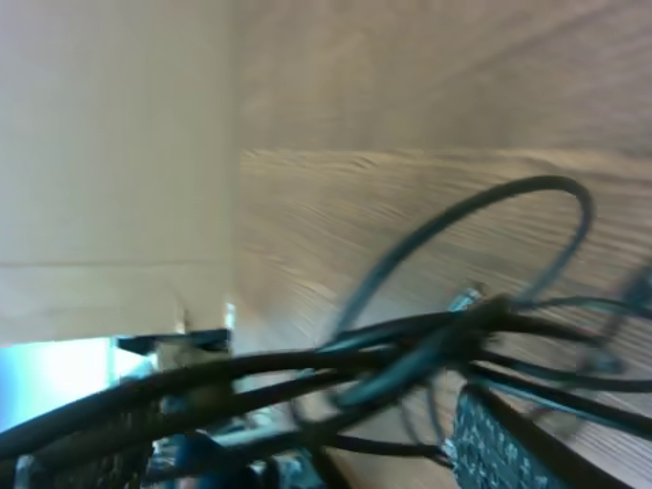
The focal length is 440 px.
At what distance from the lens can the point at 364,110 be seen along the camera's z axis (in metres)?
0.455

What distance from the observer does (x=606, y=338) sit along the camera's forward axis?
9.45 inches

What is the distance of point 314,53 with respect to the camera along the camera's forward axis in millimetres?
561

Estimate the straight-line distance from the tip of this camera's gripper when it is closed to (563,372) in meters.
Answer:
0.212

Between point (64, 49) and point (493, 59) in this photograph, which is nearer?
point (493, 59)

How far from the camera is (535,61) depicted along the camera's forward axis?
10.84 inches

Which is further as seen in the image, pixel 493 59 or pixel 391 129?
pixel 391 129

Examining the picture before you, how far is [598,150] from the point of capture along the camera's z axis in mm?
242

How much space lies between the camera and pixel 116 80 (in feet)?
2.560

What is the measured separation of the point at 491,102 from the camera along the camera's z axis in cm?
30.7

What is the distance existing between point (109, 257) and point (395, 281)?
0.634 meters

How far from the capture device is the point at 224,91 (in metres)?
0.861

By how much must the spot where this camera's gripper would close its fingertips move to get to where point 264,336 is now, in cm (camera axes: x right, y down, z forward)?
(-10.2, 12.0, 64.8)

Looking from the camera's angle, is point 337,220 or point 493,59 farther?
point 337,220

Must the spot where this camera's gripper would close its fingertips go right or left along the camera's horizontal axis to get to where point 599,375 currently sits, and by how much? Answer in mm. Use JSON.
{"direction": "right", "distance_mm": 153}

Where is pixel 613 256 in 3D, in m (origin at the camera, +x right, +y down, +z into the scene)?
(0.151, 0.006, 0.236)

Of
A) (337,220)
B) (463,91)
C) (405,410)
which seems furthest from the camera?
(337,220)

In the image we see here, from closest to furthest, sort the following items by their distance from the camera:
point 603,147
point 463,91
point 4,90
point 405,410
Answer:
point 603,147 → point 463,91 → point 405,410 → point 4,90

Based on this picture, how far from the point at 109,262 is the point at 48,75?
1.135ft

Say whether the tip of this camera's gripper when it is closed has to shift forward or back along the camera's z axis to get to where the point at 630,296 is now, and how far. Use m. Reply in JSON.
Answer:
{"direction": "forward", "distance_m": 0.134}

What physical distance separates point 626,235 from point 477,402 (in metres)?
0.194

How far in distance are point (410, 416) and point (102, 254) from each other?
2.202 ft

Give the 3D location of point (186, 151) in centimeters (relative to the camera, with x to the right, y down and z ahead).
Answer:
(-27.2, -18.2, 84.9)

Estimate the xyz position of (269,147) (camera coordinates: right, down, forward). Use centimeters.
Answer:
(-9.2, -15.8, 71.3)

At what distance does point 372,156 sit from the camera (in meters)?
0.442

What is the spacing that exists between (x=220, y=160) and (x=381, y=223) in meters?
0.543

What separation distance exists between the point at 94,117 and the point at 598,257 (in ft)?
2.667
